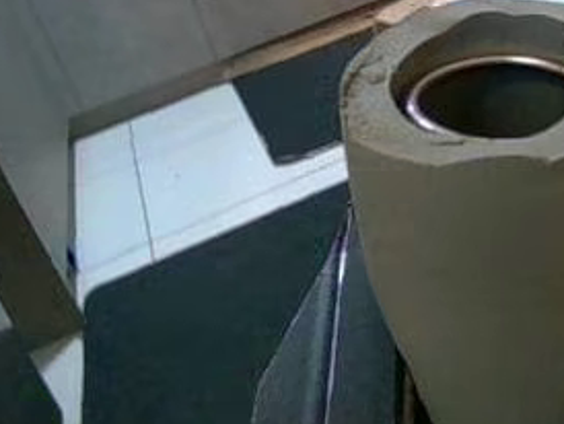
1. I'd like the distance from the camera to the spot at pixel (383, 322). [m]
0.074
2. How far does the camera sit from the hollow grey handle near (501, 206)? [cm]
5.7
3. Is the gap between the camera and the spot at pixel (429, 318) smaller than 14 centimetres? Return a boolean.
True
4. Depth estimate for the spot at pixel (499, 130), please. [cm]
7.1
